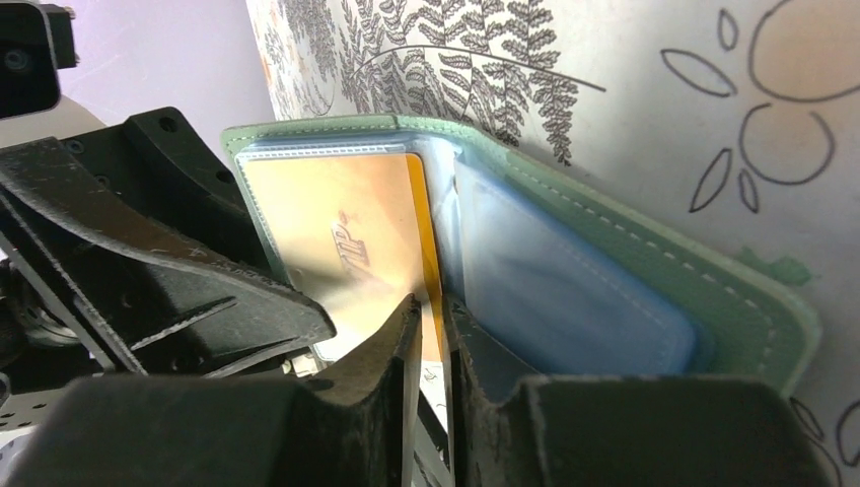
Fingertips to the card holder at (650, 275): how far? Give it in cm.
around 8.7 centimeters
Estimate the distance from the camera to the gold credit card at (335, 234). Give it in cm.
around 14.4 centimeters
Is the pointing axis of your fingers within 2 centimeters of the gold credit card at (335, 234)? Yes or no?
no
